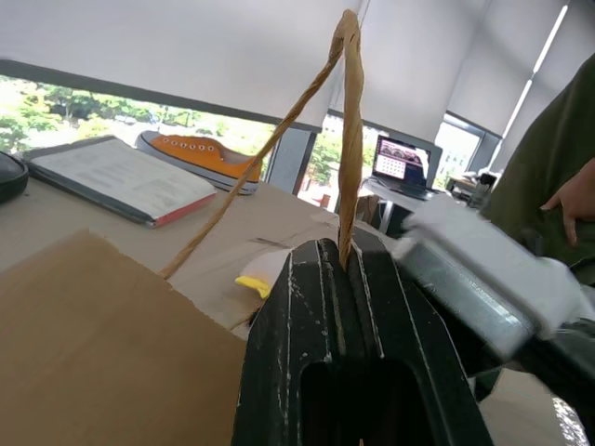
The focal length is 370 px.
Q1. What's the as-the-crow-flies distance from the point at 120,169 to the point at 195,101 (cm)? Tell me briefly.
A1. The estimated distance from the point at 195,101 to the point at 120,169 is 49.0 cm.

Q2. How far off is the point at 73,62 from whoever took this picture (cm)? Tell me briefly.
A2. The camera is separated from the point at 73,62 by 70.2 cm.

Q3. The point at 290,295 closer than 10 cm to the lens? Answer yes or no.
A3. Yes

